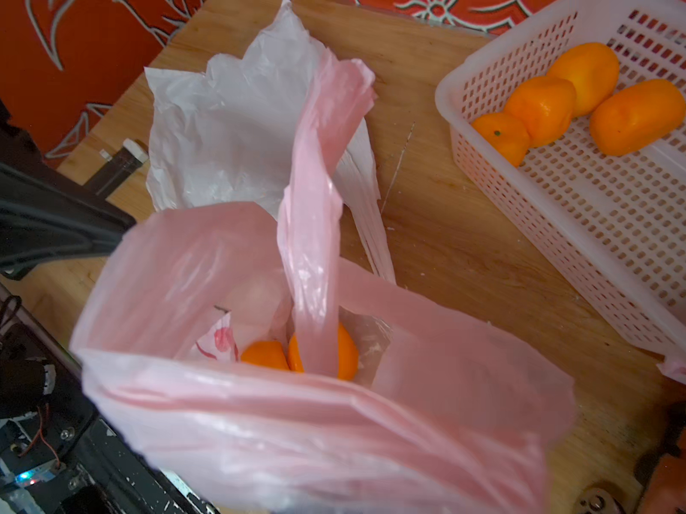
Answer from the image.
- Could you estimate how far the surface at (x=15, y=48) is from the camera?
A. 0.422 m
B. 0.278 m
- A
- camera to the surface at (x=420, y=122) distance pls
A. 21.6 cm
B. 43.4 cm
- B
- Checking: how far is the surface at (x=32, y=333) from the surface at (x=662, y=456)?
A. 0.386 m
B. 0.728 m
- B
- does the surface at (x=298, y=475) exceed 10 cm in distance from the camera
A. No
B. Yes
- A
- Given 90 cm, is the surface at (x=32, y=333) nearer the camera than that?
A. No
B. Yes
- B
